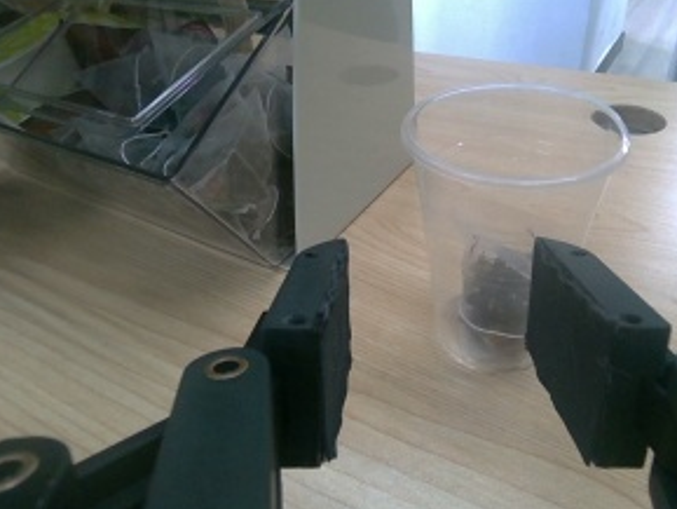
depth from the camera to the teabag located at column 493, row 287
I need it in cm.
16.9
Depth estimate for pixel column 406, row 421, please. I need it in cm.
18.5
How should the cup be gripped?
Gently, so it doesn't get crushed.
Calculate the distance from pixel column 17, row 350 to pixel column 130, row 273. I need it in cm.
5.8
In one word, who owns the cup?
Unknown
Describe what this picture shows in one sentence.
Two black gripper jaws are open in front of a clear plastic cup with a teabag in it, on a wooden table beside a clear-sided container of teabags.
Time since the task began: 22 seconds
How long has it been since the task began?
It has been 22 seconds.
